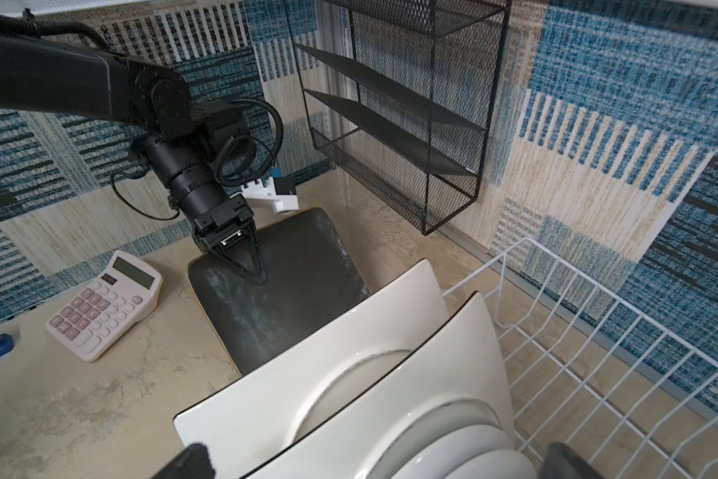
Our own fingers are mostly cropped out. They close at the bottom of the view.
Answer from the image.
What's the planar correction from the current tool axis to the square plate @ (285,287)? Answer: left: 11.9 centimetres / down: 13.9 centimetres
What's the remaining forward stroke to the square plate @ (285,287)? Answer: 34.4 centimetres
